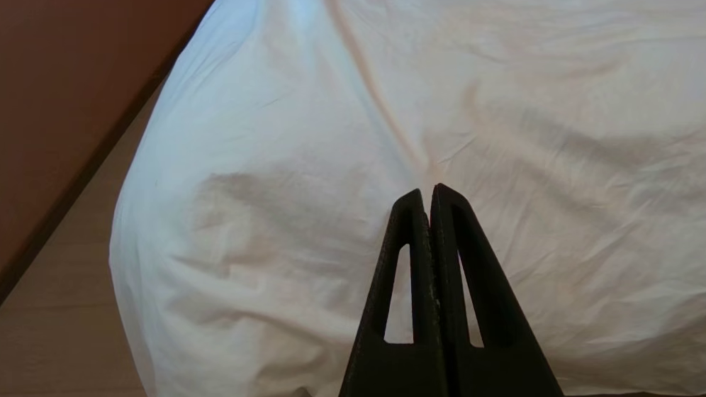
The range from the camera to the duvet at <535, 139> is 0.344 metres.
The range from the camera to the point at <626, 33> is 0.405 metres.
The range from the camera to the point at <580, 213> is 0.337 metres.
